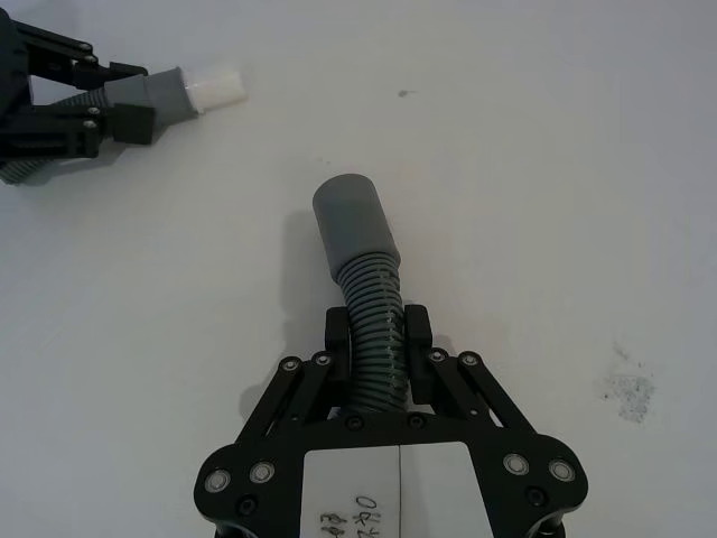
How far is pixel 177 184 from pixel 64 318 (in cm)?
7.8

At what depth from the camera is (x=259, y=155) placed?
8.67 inches

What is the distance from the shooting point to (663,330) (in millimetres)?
175

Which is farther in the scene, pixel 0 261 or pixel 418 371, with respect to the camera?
pixel 0 261

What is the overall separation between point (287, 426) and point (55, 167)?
0.192 meters

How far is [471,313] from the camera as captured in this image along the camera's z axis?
18.1 cm

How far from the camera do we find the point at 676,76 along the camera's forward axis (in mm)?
231

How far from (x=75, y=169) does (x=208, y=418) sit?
14.8 centimetres

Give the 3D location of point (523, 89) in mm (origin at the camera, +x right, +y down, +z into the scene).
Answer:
(87, -96, 233)

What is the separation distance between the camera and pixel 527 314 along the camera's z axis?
17.9cm

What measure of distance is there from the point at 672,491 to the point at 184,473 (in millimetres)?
173

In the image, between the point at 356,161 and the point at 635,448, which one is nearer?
the point at 635,448

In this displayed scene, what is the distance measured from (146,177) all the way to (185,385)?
0.107m

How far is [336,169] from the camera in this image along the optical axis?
21.5 cm

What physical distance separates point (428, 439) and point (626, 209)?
0.505 feet

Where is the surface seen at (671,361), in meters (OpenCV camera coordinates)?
(0.121, 0.036, 0.170)

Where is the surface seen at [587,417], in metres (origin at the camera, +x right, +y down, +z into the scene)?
(0.084, 0.055, 0.162)

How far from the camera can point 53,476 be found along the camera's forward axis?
16.2 cm

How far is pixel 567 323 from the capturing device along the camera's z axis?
0.177 metres

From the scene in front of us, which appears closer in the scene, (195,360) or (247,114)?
(195,360)

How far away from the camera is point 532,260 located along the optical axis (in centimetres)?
19.0
